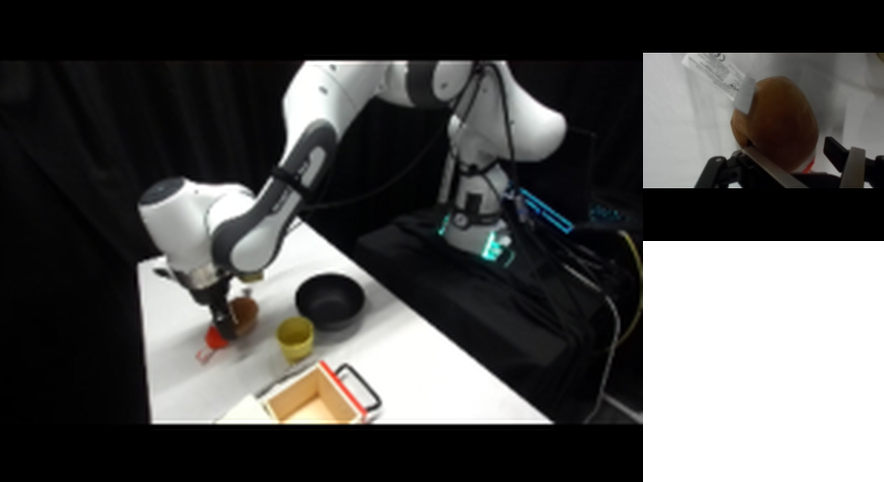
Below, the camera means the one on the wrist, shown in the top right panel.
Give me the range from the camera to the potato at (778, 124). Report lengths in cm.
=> I'd say 11.8 cm.
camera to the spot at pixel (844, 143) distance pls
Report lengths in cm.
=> 19.0 cm or so.
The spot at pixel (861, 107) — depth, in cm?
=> It's 17.6 cm away.
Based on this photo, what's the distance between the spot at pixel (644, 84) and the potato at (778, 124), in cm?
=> The distance is about 20.9 cm.
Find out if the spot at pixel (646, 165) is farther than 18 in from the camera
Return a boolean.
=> false
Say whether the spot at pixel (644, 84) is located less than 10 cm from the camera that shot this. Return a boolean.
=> false
